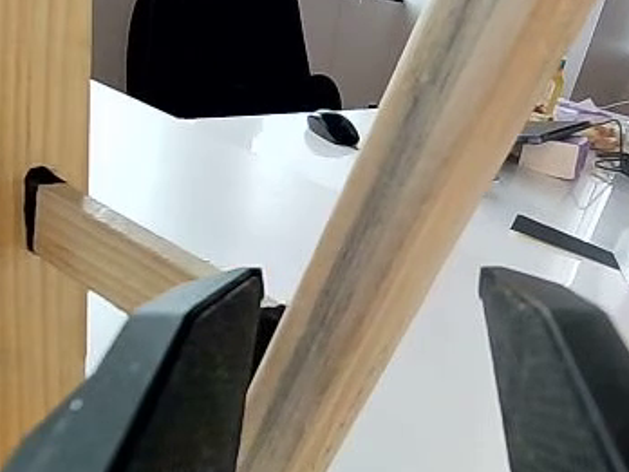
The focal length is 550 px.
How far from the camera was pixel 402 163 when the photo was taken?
4.25 inches

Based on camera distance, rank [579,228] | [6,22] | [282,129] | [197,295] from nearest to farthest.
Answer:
[197,295] → [6,22] → [579,228] → [282,129]

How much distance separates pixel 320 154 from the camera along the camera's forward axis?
30.73 inches

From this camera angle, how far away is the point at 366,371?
5.19 inches

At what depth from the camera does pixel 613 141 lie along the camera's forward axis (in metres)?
1.13

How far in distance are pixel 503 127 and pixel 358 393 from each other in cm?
7.5

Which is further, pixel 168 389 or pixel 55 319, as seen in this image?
pixel 55 319

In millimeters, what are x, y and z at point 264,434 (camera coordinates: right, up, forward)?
(-12, -49, 135)

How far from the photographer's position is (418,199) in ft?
0.35

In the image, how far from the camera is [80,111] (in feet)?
0.70

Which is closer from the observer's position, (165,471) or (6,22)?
(165,471)

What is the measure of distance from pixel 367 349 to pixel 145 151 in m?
0.59

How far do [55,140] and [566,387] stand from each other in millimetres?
195

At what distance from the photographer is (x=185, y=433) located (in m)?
0.07

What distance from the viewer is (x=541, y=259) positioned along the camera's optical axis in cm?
56.7

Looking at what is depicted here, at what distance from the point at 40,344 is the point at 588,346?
20.6 cm

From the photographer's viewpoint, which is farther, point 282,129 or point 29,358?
point 282,129

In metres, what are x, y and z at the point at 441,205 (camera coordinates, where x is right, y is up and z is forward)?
(0.026, 0.006, 0.109)

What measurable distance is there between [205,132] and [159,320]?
2.356 ft

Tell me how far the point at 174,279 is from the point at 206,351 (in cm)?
9.3

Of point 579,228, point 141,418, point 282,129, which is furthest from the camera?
point 282,129

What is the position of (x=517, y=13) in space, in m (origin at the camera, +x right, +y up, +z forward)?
(0.035, 0.038, 0.092)

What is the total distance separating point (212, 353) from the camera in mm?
84
